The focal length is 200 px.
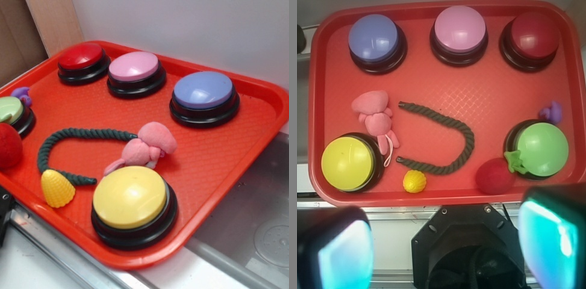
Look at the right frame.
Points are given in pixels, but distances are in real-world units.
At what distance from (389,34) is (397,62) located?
3.9 cm

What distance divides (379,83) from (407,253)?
258 mm

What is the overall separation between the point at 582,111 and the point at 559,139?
2.92 inches

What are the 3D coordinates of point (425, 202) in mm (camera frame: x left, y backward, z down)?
(23, -276, 81)

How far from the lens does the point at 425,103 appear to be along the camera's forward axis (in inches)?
11.87

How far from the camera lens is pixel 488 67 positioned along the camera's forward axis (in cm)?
30.5

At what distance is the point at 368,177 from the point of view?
0.863ft

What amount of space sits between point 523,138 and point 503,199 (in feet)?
0.290

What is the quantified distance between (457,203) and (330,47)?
31.4 cm

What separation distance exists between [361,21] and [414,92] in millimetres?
125

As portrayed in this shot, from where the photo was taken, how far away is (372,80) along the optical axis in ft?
1.004

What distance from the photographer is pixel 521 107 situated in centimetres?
29.9

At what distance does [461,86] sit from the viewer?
0.303 metres

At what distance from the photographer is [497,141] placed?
29.3cm

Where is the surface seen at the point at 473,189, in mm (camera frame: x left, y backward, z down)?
(-46, -286, 65)

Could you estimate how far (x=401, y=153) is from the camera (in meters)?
0.294

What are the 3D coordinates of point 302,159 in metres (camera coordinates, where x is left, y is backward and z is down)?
(0.215, -0.300, 0.023)

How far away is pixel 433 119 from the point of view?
0.296 m
